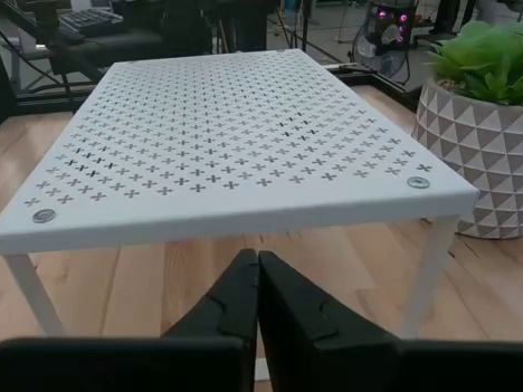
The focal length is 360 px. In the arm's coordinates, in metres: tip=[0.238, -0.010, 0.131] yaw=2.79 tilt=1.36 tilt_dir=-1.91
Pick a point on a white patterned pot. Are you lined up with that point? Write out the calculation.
White patterned pot: pixel (509, 145)
Spot straight below the gripper: below the picture
Offset right in the picture ≈ 0.213 m
Offset up in the picture ≈ 0.183 m
Picture right, in the arm's axes = (cos(yaw), sin(yaw)) = (cos(2.79), sin(2.79)) = (-0.939, 0.344)
Picture up, in the arm's axes = (-sin(yaw), cos(yaw)) = (-0.344, -0.939)
Move = offset right · picture right + offset up · picture up = 0.213 · (-0.939, 0.344) + 0.183 · (-0.344, -0.939) = (-0.263, -0.099) m
New position = tip + move = (0.238, -0.010) + (-0.263, -0.099) = (-0.025, -0.109) m
Distance to move = √((-0.263)² + (-0.099)²) = 0.281 m
Lined up (within 0.02 m)? 0.281 ≥ 0.02, so no
